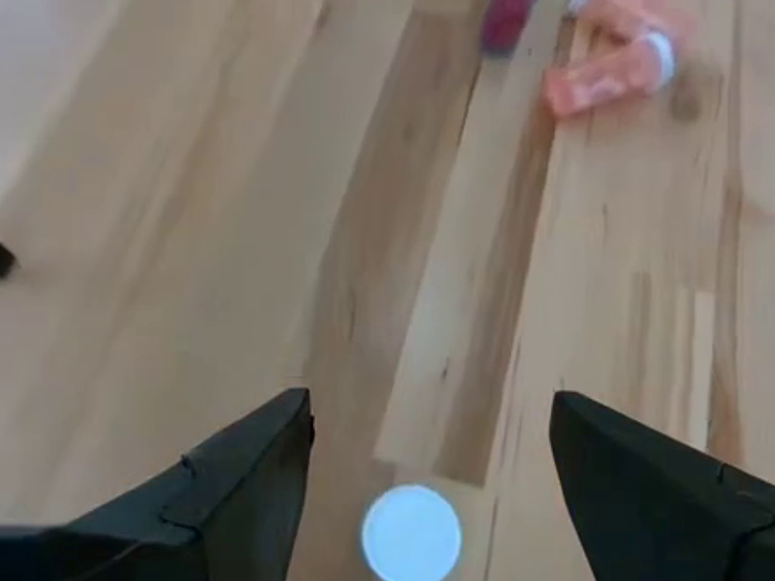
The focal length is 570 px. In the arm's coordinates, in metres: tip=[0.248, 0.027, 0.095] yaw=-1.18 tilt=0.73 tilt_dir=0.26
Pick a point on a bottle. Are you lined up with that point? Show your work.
Bottle: at (628, 70)
Where the gripper would land if lowered straight down: (382, 479)
Error right in the image ≈ 0.123 m
Error up in the image ≈ 0.199 m
Image right, in the arm's axes = (cos(yaw), sin(yaw)) = (cos(-1.18), sin(-1.18)) = (0.381, -0.925)
Image up, in the arm's axes = (-sin(yaw), cos(yaw)) = (0.925, 0.381)
Move = error right × image right + error up × image up = 0.123 × (0.381, -0.925) + 0.199 × (0.925, 0.381) = (0.231, -0.038) m
Target = tip + move = (0.248, 0.027) + (0.231, -0.038) = (0.479, -0.011) m
Distance to move = √(0.231² + (-0.038)²) = 0.234 m
Lined up (within 0.02 m)? 0.234 ≥ 0.02, so no
